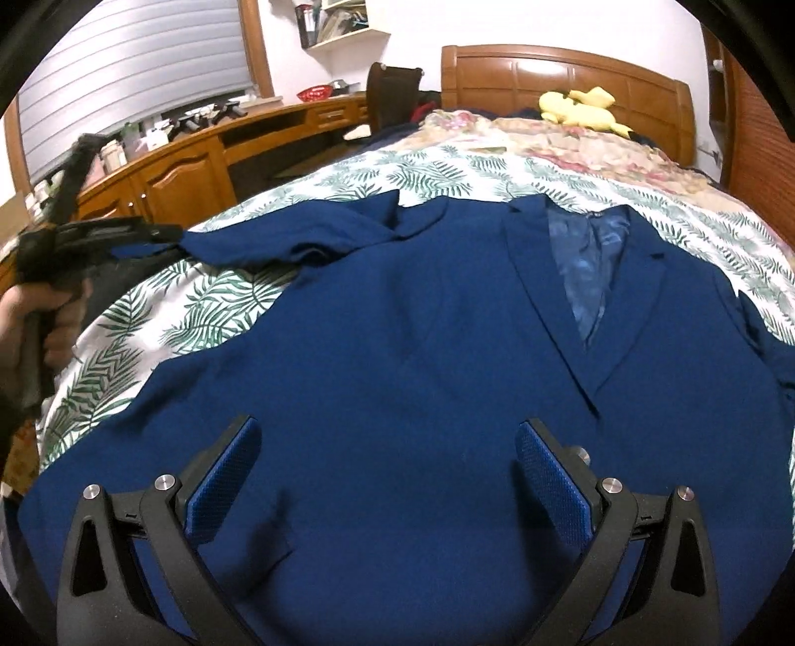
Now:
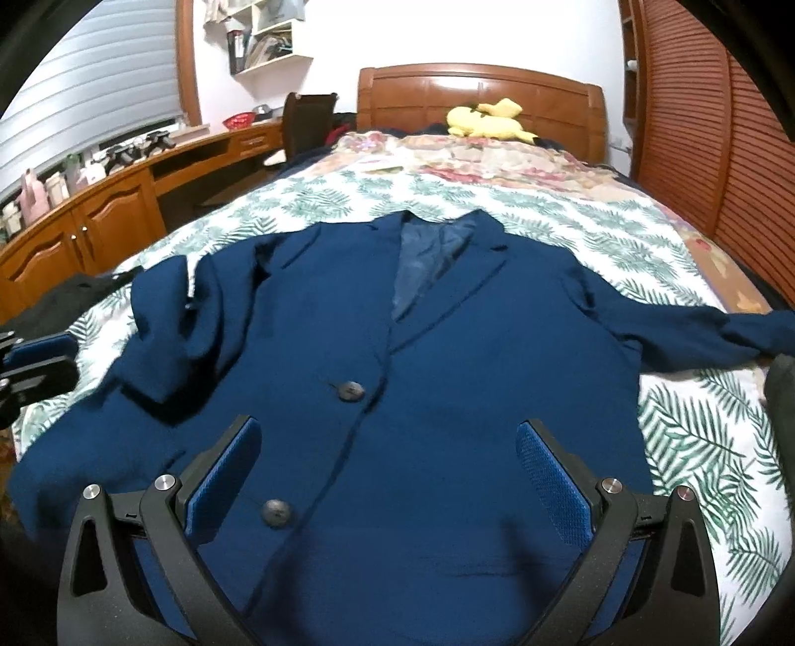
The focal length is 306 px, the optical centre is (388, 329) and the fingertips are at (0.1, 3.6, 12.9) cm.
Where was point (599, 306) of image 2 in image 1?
[766, 347]
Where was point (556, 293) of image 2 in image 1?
[727, 324]
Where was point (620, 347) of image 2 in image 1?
[784, 397]
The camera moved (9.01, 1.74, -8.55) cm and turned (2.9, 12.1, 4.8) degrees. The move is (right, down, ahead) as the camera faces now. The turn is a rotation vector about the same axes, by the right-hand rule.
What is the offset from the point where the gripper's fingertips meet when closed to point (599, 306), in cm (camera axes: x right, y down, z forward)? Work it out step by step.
Same point in image 1: (766, 347)
Lens distortion: too large to triangulate
Depth by eye ≈ 25.6 cm
Right of the camera ≈ 21.4 cm
Down from the camera ≈ -2.3 cm
From the fingertips = (right, down, depth) - fingertips = (21.4, -2.3, 25.6) - (0.1, 3.6, 12.9) = (21.3, -5.9, 12.7) cm
If I closed now, would that point be between the fingertips? no
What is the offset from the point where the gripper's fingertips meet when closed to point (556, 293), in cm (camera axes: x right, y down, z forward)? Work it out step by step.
Same point in image 1: (727, 324)
Lens distortion: too large to triangulate
Depth by eye ≈ 29.3 cm
Right of the camera ≈ 18.1 cm
Down from the camera ≈ -3.9 cm
From the fingertips = (right, down, depth) - fingertips = (18.1, -3.9, 29.3) - (0.1, 3.6, 12.9) = (18.0, -7.5, 16.4) cm
If I closed now, would that point be between the fingertips? no
